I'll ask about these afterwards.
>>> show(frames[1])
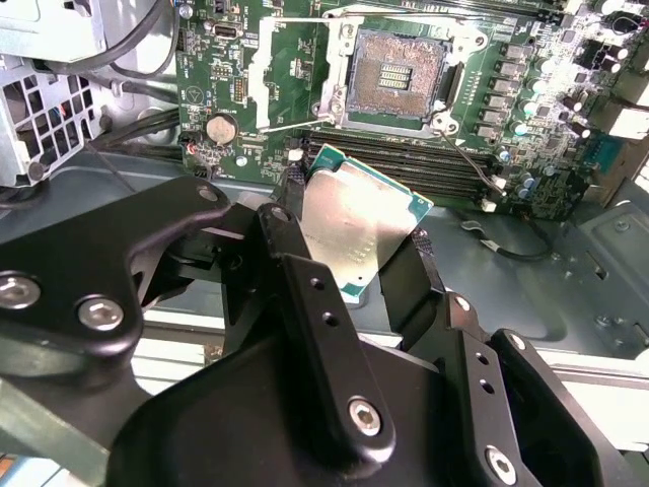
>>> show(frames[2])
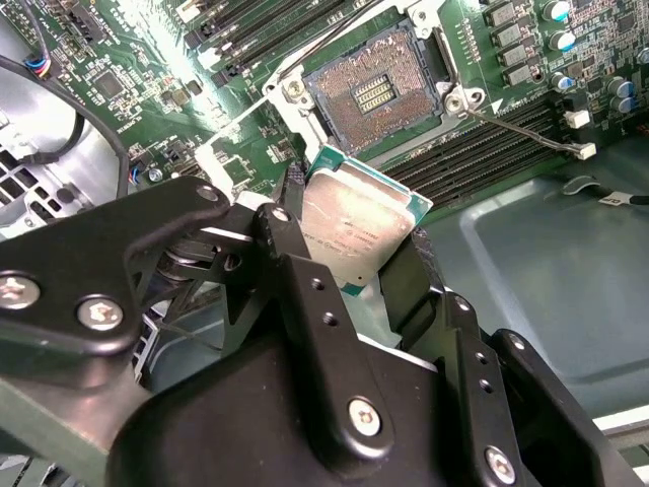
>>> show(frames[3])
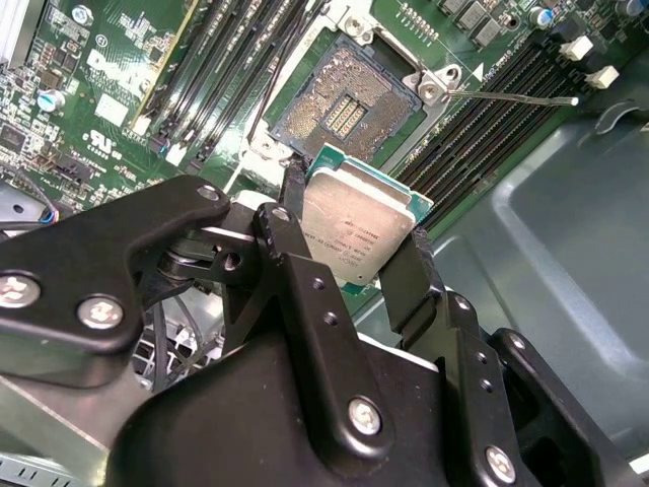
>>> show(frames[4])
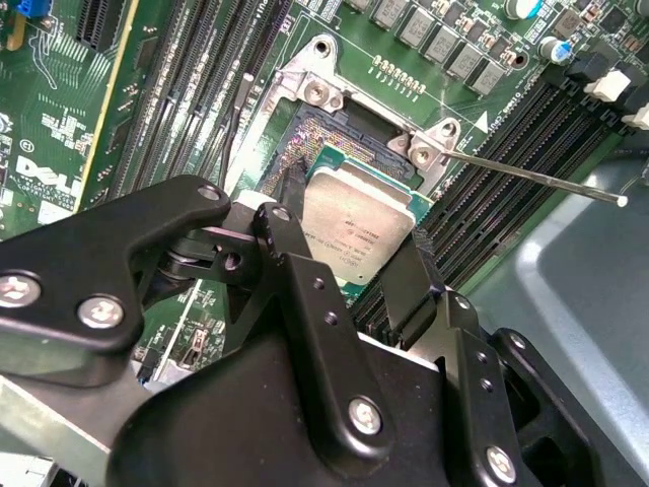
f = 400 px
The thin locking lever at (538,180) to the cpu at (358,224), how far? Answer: approximately 0.059 m
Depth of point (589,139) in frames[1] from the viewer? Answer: approximately 0.281 m
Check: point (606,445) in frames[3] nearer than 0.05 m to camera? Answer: no
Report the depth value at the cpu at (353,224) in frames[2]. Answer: approximately 0.145 m
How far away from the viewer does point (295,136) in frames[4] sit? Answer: approximately 0.151 m
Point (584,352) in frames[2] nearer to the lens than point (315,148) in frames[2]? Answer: yes
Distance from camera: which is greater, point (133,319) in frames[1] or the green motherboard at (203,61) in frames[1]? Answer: the green motherboard at (203,61) in frames[1]
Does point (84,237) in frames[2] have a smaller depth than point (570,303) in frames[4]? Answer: yes
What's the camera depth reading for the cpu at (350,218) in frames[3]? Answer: approximately 0.143 m
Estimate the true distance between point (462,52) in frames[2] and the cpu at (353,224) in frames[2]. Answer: approximately 0.121 m
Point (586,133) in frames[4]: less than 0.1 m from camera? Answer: no
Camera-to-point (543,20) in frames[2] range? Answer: approximately 0.193 m
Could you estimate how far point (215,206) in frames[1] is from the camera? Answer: approximately 0.103 m
